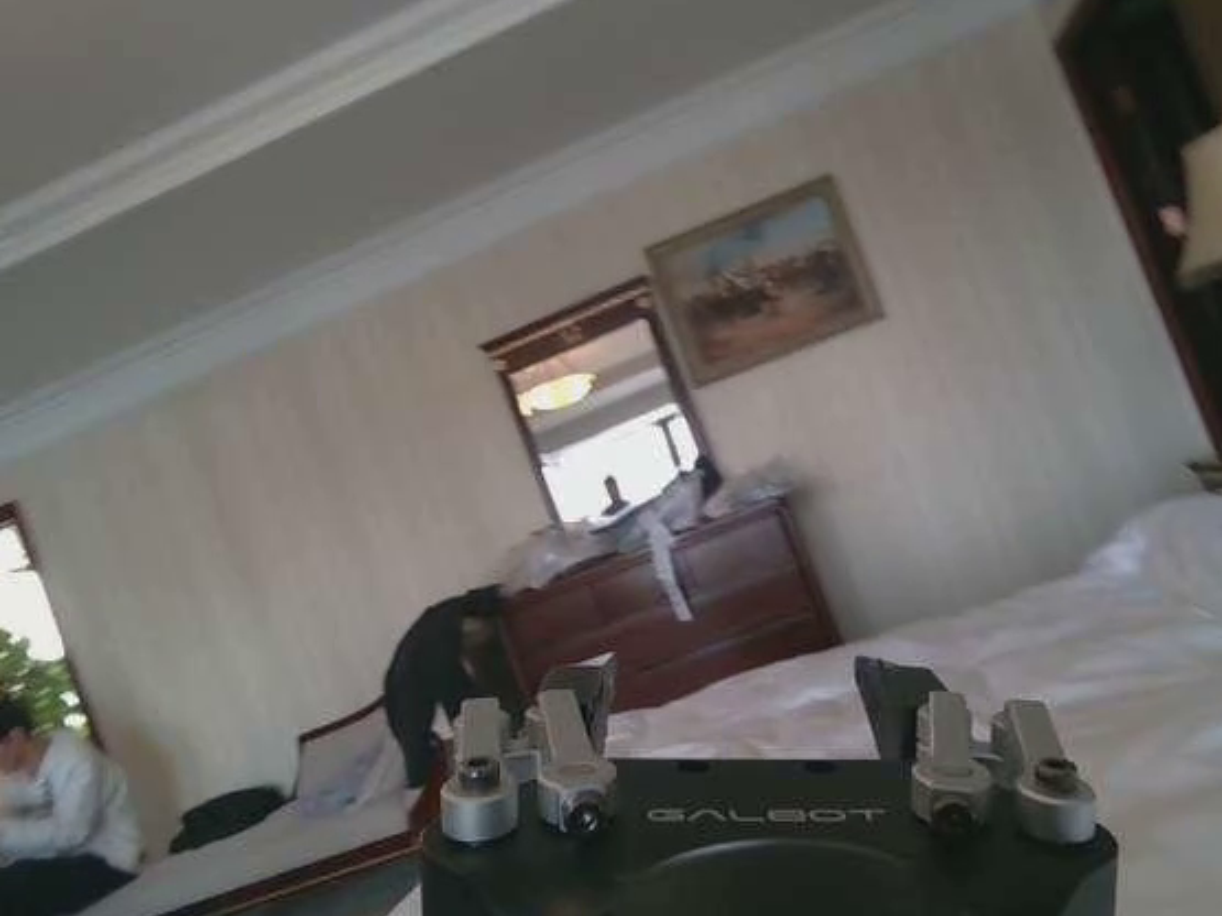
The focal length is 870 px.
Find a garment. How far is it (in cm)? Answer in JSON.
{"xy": [67, 811], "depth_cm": 319.3}
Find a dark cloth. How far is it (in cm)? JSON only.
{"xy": [243, 809], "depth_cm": 362.6}
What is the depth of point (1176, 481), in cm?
329.7
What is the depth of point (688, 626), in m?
3.086
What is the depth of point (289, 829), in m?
3.202
